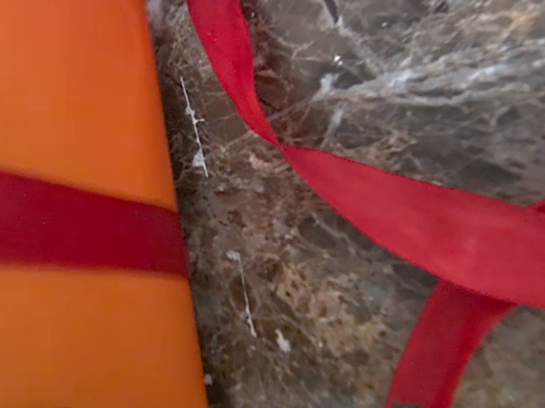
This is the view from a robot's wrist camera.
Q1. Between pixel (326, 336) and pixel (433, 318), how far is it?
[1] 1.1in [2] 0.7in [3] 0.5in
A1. [1]

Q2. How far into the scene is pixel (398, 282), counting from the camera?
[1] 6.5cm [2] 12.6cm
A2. [2]

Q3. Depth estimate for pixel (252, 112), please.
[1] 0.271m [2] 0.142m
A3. [2]

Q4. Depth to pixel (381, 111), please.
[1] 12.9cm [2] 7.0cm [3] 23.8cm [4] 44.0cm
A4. [1]

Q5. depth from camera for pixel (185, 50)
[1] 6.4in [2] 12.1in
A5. [1]

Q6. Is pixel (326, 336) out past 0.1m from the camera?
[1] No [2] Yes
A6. [2]

